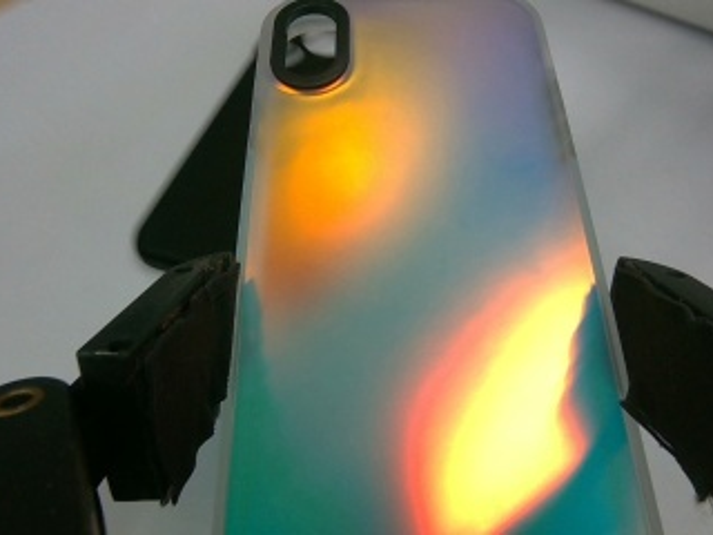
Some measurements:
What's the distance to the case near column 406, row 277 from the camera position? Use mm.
87 millimetres.
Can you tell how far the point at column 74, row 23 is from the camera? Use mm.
Around 276 millimetres.
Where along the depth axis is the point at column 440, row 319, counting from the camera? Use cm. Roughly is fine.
Its depth is about 8 centimetres.
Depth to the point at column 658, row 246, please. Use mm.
I'd say 172 millimetres.
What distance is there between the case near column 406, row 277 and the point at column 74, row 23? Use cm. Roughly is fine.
Somewhere around 29 centimetres.
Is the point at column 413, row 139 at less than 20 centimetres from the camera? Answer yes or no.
yes
